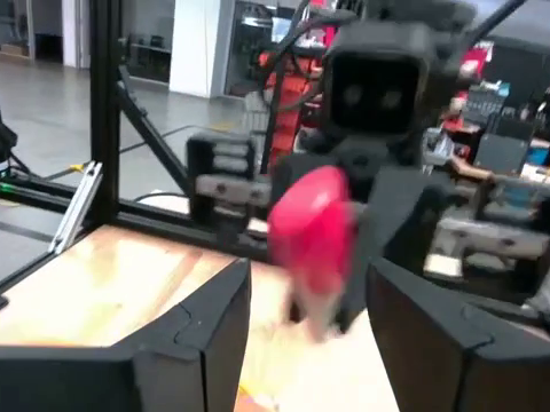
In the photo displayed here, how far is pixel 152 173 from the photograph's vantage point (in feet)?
10.09

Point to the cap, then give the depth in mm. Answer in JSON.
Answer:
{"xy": [312, 234], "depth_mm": 86}

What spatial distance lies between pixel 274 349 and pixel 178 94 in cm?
531.2

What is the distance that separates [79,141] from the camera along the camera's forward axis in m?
3.32

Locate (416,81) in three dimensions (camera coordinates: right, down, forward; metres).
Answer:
(0.065, -0.057, 0.170)

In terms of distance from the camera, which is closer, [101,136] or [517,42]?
[101,136]

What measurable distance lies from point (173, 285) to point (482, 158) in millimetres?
1953

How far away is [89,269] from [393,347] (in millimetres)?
504

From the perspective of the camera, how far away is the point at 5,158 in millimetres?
652

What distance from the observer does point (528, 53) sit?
365.3 cm

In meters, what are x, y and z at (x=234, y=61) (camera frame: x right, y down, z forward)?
(-0.561, -1.987, 5.069)

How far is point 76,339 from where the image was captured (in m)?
0.39

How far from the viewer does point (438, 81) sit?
0.17 meters

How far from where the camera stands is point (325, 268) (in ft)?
0.31

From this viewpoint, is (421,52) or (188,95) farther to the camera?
(188,95)

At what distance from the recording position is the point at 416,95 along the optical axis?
17.4 cm

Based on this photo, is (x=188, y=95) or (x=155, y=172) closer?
(x=155, y=172)

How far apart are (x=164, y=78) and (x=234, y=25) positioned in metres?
1.24
